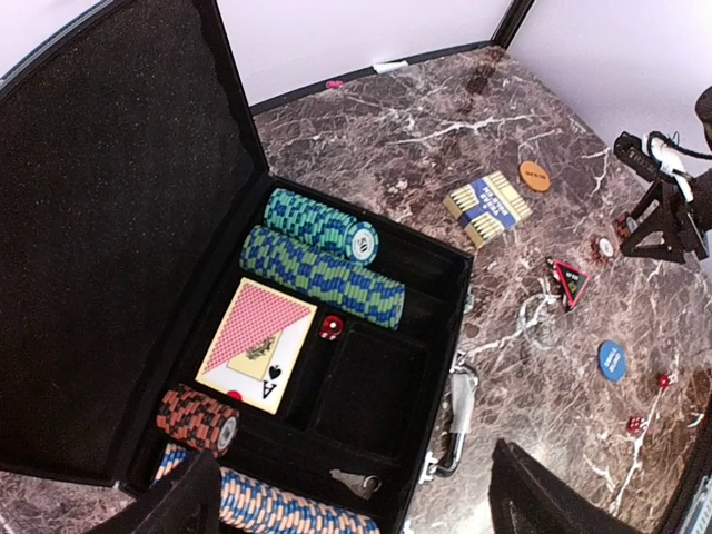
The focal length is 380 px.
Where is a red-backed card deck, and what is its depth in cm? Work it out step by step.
Pixel: (250, 358)
Edge pixels: (218, 328), (295, 360)
Apparent span = sqrt((295 - 218)**2 + (360 - 328)**2) = 83 px
Physical span ~ 6.4 cm
Distance = focal length * physical span / apparent span = 380 * 6.4 / 83 = 29.3 cm
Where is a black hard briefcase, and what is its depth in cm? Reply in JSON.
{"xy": [137, 183], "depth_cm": 20.5}
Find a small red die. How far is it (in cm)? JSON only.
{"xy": [332, 327], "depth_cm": 30.5}
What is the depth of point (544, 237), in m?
0.422
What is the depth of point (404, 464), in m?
0.260
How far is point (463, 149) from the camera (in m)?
0.457
